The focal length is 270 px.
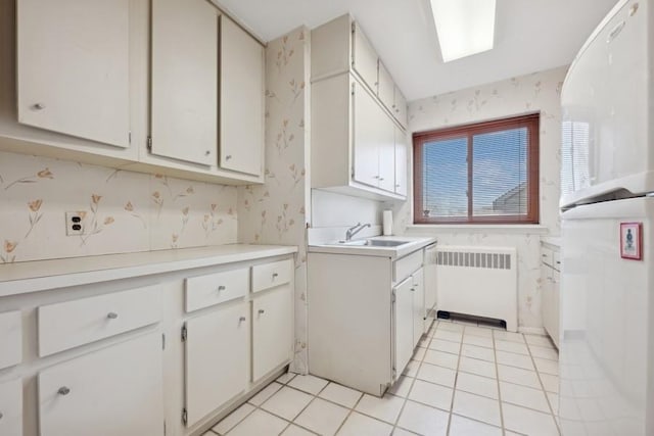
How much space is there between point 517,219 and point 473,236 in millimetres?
436

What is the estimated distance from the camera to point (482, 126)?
9.37ft

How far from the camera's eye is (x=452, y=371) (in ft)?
6.05

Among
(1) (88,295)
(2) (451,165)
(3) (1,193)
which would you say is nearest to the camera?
(1) (88,295)

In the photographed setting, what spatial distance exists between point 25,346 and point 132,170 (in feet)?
3.20

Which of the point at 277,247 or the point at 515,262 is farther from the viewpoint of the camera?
the point at 515,262

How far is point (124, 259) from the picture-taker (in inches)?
46.4

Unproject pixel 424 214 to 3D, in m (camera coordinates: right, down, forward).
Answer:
(1.13, -0.04, 3.13)

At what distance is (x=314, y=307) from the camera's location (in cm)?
180

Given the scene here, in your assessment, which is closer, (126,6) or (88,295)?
(88,295)

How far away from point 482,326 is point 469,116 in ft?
6.98

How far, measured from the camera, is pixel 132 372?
99 centimetres

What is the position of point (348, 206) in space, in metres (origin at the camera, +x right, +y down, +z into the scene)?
(0.20, -0.10, 2.46)

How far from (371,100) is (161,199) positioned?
1.64 meters

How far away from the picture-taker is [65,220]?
4.09ft

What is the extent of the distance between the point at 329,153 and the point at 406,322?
1.23 meters

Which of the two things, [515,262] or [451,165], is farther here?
[451,165]

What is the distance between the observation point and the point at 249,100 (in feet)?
6.01

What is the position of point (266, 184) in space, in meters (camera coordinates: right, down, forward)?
(-0.44, -0.25, 1.96)

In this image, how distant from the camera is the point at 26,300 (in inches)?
30.4

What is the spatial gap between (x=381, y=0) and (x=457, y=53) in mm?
904

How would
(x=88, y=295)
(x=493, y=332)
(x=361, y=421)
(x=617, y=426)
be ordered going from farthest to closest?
1. (x=493, y=332)
2. (x=361, y=421)
3. (x=88, y=295)
4. (x=617, y=426)

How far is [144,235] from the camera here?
60.1 inches
